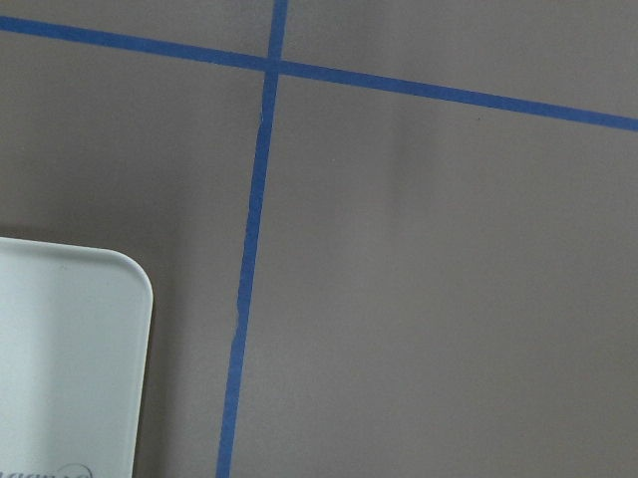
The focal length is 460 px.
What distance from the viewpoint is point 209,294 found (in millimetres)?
342

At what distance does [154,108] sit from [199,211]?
81 mm

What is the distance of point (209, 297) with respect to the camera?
342 mm

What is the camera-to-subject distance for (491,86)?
1.185ft

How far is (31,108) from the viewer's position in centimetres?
32.3

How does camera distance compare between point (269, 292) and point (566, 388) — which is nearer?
point (269, 292)

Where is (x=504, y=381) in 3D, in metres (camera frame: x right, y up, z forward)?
(0.150, -0.117, 0.372)

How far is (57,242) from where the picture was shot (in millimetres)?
329

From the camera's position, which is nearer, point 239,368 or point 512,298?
point 239,368

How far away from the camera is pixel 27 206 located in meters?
0.325

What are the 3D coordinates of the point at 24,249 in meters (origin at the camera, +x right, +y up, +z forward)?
(-0.207, -0.009, 0.322)

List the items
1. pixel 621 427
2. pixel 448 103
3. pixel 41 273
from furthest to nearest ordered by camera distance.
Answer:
1. pixel 621 427
2. pixel 448 103
3. pixel 41 273

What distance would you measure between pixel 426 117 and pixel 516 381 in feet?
0.739

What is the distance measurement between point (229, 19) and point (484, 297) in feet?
0.946

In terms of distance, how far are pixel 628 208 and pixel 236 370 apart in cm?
34.3

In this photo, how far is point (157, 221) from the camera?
336mm

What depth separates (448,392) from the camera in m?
0.366

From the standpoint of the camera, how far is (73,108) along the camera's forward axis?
1.071 feet

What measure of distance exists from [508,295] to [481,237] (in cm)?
5.2

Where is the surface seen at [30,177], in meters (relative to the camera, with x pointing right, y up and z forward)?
(-0.205, 0.042, 0.325)

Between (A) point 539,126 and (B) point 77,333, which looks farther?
(A) point 539,126

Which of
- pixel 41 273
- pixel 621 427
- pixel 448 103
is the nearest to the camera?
pixel 41 273
